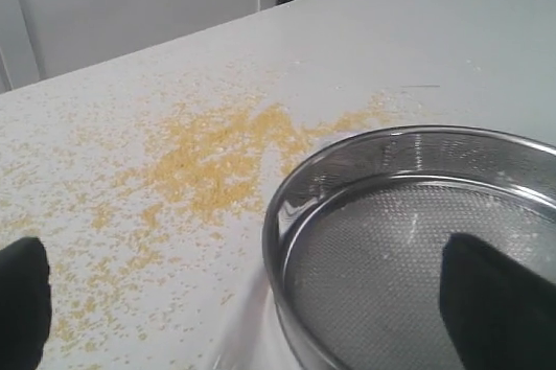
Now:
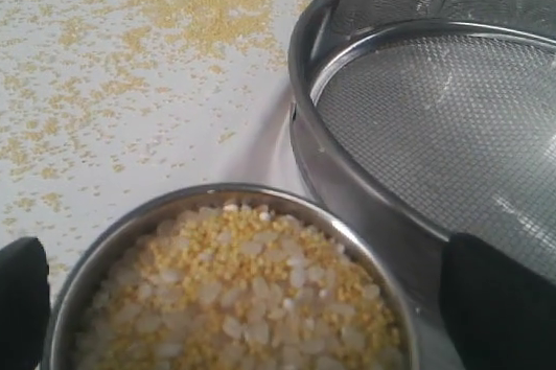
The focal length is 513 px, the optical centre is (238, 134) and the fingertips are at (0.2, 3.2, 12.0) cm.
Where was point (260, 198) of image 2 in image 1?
out of view
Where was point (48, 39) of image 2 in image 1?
[84, 225]
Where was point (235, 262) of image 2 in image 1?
out of view
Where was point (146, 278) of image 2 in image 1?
out of view
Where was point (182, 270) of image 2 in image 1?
out of view
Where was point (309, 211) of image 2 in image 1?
out of view
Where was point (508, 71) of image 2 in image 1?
[451, 216]
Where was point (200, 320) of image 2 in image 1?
out of view
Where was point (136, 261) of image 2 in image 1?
out of view
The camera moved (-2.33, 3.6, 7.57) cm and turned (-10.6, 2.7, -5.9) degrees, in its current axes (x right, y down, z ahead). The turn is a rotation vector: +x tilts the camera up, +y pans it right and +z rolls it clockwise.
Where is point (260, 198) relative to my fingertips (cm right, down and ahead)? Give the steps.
In image 1: out of view, so can't triangulate
Estimated depth ≈ 11.8 cm
Right of the camera = (x − centre x) × depth / focal length = (260 − 238) × 11.8 / 513 = 0.5 cm
Down from the camera = (y − centre y) × depth / focal length = (198 − 134) × 11.8 / 513 = 1.5 cm
From the fingertips = (right, down, depth) − fingertips = (0.5, 1.5, 11.8) − (0.2, 3.2, 12.0) = (0.3, -1.7, -0.2) cm
Between the fingers? maybe
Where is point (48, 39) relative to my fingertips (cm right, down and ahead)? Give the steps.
In image 1: (84, 225)
Lens distortion: small
Without the rotation = (84, 225) rotated by (10.6, -2.7, 5.9) degrees = (56, 112)
Shift in y = 112 − 39 = 73 px
Pixels from centre = 112 − 134 = -22 px
Depth = (focal length × move down − pixels from centre × move ahead) / shift = (513 × 3.6 − (-22) × 7.57) / 73 = (1846.8 − (-166.54)) / 73 = 2013.34 / 73 = 27.6 cm
Right of the camera = (x − centre x) × depth / focal length = (48 − 238) × 27.6 / 513 = -10.2 cm
Down from the camera = (y − centre y) × depth / focal length = (39 − 134) × 27.6 / 513 = -5.1 cm
From the fingertips = (right, down, depth) − fingertips = (-10.2, -5.1, 27.6) − (0.2, 3.2, 12.0) = (-10.4, -8.3, 15.6) cm
Between the fingers? no
